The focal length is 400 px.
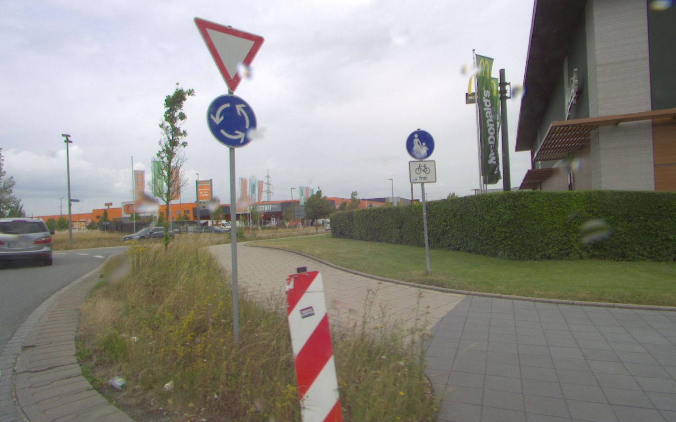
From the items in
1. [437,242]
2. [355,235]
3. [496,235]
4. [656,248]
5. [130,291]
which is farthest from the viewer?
[355,235]

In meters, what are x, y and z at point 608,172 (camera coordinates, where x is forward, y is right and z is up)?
(13.66, 9.54, 1.29)

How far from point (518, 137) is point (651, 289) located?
3827 cm

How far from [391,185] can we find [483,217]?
13.5 feet

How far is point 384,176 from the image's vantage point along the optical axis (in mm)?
8209

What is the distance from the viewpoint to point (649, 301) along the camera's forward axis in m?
5.39

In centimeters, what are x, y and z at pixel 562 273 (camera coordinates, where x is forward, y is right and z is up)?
(780, 451, -120)

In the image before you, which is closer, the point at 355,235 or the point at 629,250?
the point at 629,250

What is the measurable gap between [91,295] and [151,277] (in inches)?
54.1

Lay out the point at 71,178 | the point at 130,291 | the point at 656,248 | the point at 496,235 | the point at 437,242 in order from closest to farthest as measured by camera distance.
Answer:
the point at 130,291
the point at 656,248
the point at 496,235
the point at 437,242
the point at 71,178

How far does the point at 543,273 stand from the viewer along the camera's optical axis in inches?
313

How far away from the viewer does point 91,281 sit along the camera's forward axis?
9.41 metres

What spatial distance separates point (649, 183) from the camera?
43.3ft

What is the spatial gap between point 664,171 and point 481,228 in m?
7.49

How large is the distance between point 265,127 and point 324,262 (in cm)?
673

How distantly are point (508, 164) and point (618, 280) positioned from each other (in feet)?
165

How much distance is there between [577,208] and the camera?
9121 mm

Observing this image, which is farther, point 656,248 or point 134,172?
point 134,172

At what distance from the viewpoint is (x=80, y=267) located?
40.9 ft

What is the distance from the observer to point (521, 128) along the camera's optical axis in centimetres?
3651

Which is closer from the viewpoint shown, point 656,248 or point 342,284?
point 342,284

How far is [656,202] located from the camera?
27.5 ft

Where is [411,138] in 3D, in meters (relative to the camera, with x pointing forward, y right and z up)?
(8.05, 1.50, 1.41)
